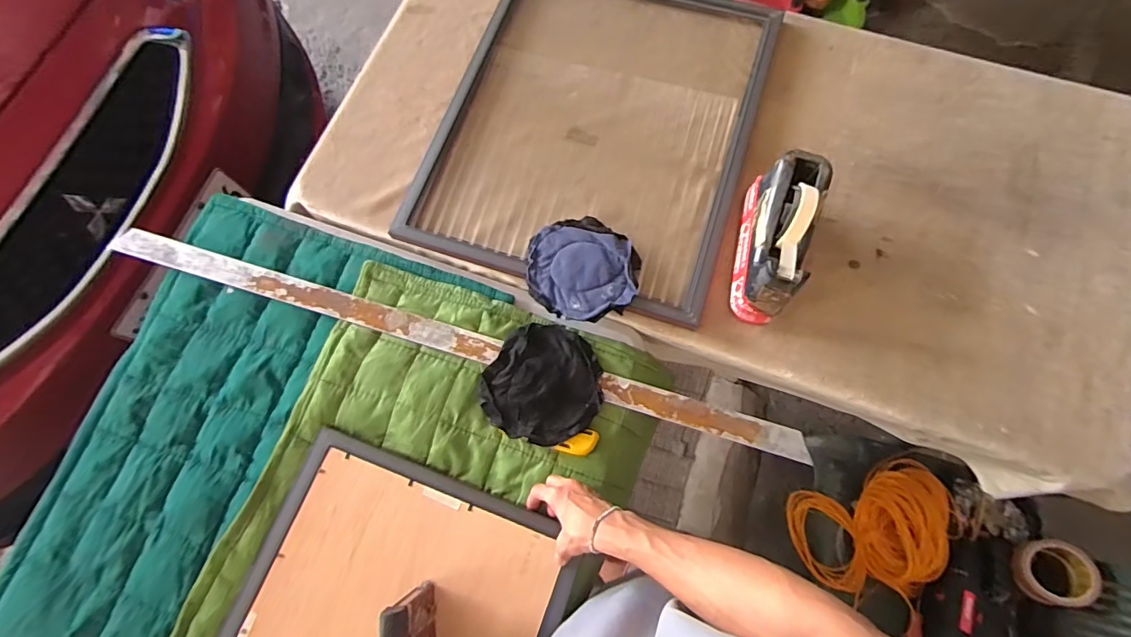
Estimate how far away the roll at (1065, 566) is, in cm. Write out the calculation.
Edges: (1012, 573), (1101, 573)
True size ≈ 14.9 cm
Size in pixels = 1101 − 1012 = 89 px
Focal length ≈ 500 px
Depth = focal length × true size ÷ size in pixels = 500 × 14.9 ÷ 89 = 83.7 cm
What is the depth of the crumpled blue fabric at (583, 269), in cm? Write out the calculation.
Edges: (526, 269), (640, 269)
True size ≈ 16.2 cm
Size in pixels = 640 − 526 = 114 px
Depth = focal length × true size ÷ size in pixels = 500 × 16.2 ÷ 114 = 71.1 cm
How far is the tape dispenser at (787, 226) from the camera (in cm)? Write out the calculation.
Edges: (799, 150), (756, 325)
True size ≈ 23.6 cm
Size in pixels = √((799 − 756)² + (325 − 150)²) = 180 px
Depth = focal length × true size ÷ size in pixels = 500 × 23.6 ÷ 180 = 65.6 cm
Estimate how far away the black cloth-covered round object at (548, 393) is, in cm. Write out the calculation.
Edges: (478, 392), (602, 392)
True size ≈ 16.6 cm
Size in pixels = 602 − 478 = 124 px
Depth = focal length × true size ÷ size in pixels = 500 × 16.6 ÷ 124 = 66.9 cm
